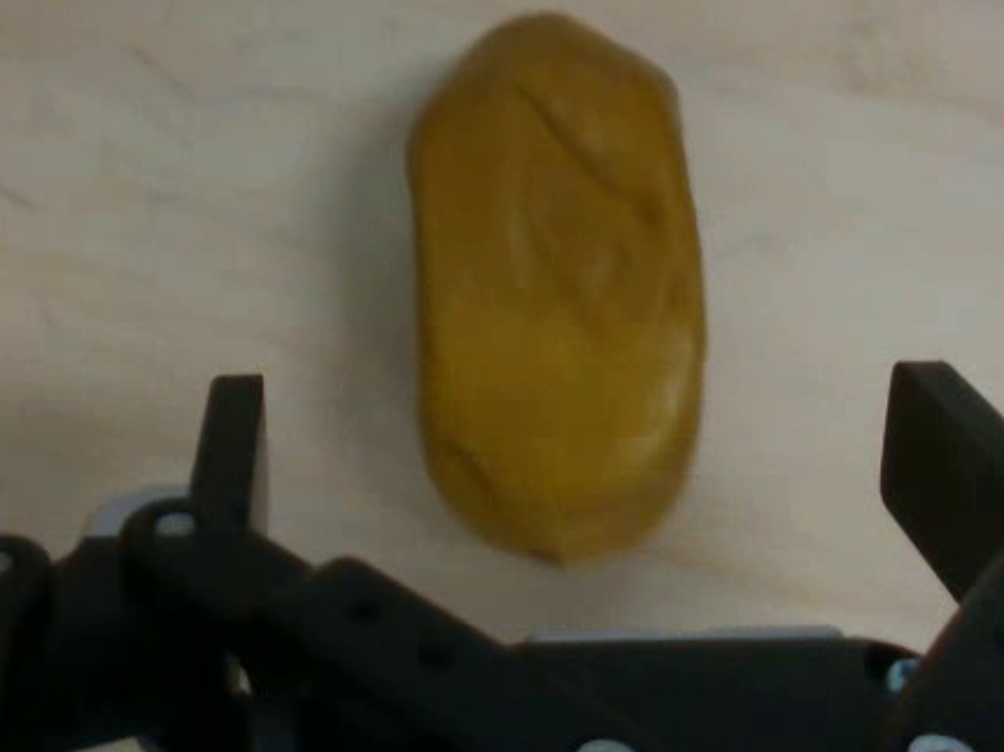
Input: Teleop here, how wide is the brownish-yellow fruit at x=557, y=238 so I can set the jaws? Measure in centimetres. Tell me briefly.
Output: The span of the brownish-yellow fruit at x=557, y=238 from edge to edge is 4.3 centimetres.
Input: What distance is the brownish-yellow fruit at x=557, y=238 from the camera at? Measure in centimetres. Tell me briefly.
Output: The brownish-yellow fruit at x=557, y=238 appears at a camera distance of 21.5 centimetres.
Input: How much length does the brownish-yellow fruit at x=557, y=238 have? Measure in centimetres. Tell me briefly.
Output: The span of the brownish-yellow fruit at x=557, y=238 along its longest direction is 8.8 centimetres.
